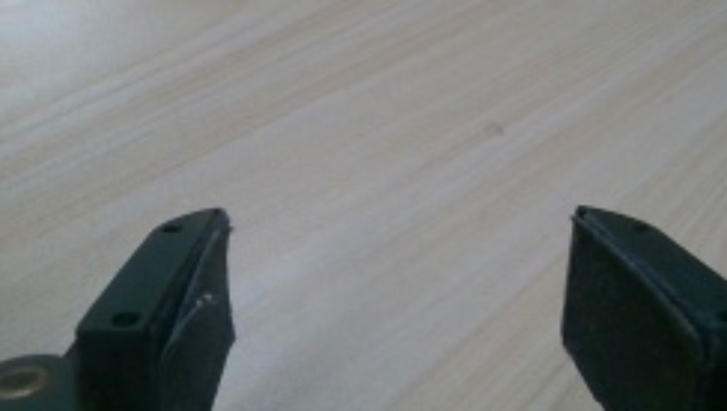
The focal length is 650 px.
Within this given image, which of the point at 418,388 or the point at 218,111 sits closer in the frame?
the point at 418,388

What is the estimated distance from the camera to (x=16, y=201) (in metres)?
0.155

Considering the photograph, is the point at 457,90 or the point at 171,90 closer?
the point at 171,90

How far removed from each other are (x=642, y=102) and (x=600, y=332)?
6.68 inches

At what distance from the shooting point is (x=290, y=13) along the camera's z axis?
0.219m

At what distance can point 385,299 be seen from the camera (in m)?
0.166

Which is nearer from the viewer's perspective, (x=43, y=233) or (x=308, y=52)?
(x=43, y=233)

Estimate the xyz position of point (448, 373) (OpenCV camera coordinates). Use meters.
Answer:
(0.021, 0.041, 0.159)

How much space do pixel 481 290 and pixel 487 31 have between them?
0.360 feet

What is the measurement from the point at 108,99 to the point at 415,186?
0.298 feet

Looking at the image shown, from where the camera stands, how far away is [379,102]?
0.205 metres

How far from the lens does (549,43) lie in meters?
0.246

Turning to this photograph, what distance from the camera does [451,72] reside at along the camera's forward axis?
0.728 feet

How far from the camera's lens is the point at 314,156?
0.186m

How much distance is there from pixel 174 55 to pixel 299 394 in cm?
11.0

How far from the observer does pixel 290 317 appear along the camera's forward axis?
15.7 cm

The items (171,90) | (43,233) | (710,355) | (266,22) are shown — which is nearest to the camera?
(710,355)

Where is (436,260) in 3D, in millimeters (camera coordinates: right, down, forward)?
(20, 15, 177)

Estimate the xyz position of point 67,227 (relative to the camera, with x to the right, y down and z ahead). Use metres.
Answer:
(-0.073, 0.005, 0.155)

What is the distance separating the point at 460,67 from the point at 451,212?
0.063m

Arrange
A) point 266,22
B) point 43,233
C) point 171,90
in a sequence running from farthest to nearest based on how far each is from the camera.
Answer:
1. point 266,22
2. point 171,90
3. point 43,233

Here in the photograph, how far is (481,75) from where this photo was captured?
22.5 cm
